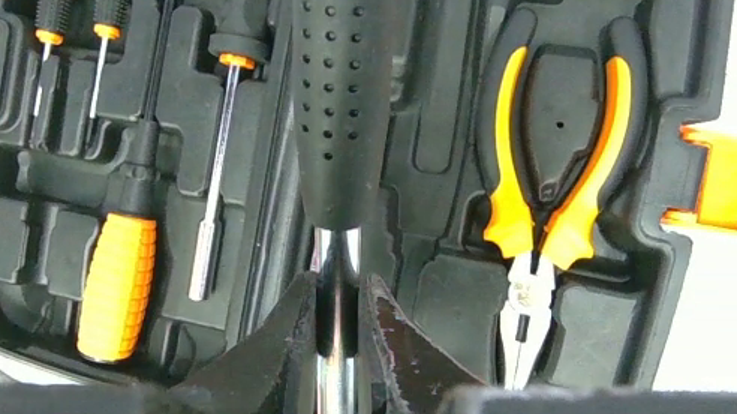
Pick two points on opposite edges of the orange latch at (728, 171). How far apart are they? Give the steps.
True span ≈ 3.5 cm
Edge pixels: (716, 230), (736, 139)
Span in pixels = sqrt((736 - 716)^2 + (230 - 139)^2) = 93 px
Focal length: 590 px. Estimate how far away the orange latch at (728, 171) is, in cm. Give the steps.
Depth = focal length * true span / span in pixels = 590 * 3.5 / 93 = 22.2 cm
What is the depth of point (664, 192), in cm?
19.9
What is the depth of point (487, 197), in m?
0.235
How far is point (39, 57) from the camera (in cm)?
26.5
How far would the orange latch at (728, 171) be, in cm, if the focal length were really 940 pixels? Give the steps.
Depth = focal length * true span / span in pixels = 940 * 3.5 / 93 = 35.4 cm
